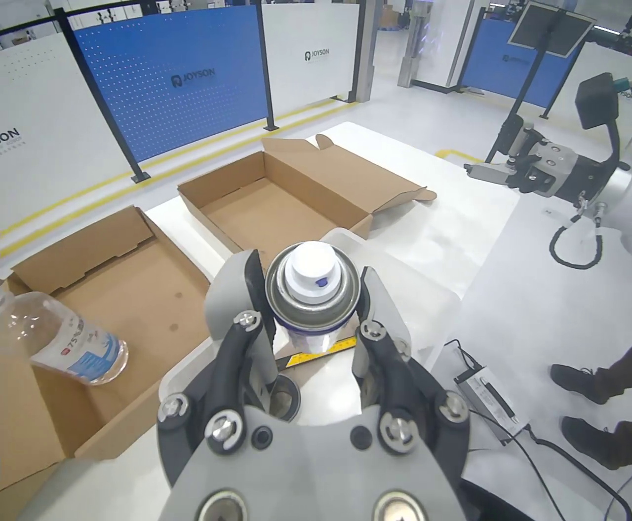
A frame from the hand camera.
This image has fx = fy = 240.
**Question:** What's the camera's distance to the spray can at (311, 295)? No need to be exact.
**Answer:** 4 inches.

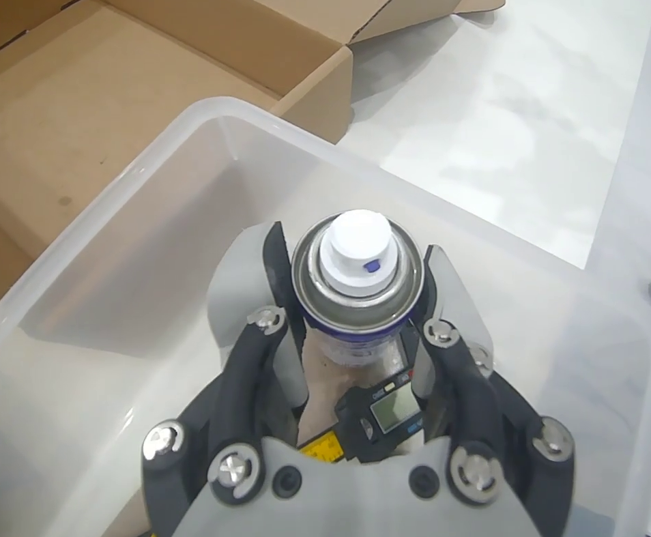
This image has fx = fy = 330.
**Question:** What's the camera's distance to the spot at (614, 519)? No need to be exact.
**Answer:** 3 inches.

